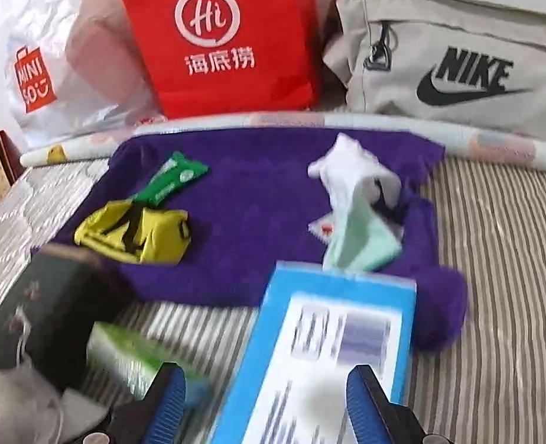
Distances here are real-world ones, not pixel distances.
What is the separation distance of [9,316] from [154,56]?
382 millimetres

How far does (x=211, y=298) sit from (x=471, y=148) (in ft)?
1.027

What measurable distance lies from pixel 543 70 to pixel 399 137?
0.210 m

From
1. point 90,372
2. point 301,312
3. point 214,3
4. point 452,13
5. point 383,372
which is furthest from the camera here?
point 214,3

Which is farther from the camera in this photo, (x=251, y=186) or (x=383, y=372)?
(x=251, y=186)

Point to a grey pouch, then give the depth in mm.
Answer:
(465,59), 336 mm

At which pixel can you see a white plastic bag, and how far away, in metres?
[58, 48], 0.395 metres

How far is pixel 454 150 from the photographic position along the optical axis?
365 mm

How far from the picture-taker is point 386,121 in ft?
1.237

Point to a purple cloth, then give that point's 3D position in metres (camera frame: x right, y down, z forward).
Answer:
(259, 206), at (-0.013, -0.015, 0.351)

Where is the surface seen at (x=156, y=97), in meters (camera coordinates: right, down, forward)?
(-0.177, -0.197, 0.526)

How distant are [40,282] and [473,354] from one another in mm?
332

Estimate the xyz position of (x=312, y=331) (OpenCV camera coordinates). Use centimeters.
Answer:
(2.1, 5.8, 18.7)

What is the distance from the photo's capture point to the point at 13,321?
0.218 m

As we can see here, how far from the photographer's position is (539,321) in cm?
22.5

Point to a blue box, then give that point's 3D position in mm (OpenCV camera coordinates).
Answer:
(311, 408), at (19, 87, 155)

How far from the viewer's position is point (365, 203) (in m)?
0.265

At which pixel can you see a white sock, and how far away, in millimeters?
(348, 171), 278 millimeters

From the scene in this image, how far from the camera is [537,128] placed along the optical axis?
13.28 inches

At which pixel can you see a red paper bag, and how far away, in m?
(223, 17), 0.397 m

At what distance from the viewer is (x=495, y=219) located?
12.20 inches

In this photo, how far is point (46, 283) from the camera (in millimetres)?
242

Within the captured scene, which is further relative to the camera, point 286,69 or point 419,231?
point 286,69
